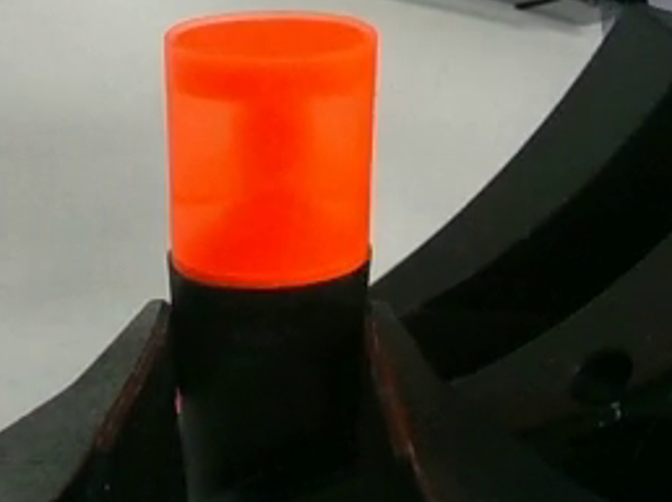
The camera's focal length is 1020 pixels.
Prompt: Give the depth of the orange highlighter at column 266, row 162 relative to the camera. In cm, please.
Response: 12.2 centimetres

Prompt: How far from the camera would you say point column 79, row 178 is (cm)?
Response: 36.6 centimetres

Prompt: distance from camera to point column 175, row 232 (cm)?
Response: 13.1 centimetres

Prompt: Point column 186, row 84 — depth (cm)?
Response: 12.2 centimetres

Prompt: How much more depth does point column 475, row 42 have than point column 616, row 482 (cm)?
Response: 45.7 centimetres

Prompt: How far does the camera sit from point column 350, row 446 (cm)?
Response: 14.4 centimetres

